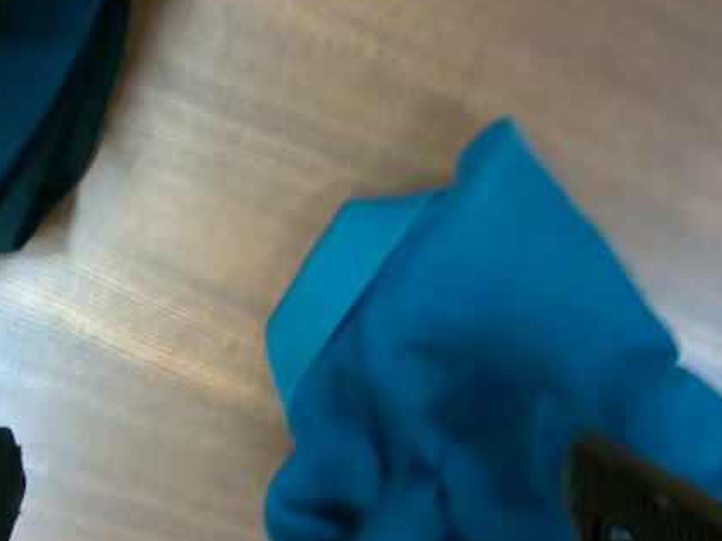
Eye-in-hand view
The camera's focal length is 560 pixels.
Right or left: which way to slide the gripper toward the blue garment at pixel (x=473, y=344)?

Right.

In the approach direction, what's the distance between the fingertips and the blue garment at pixel (x=473, y=344) (inches)?

7.2 in.

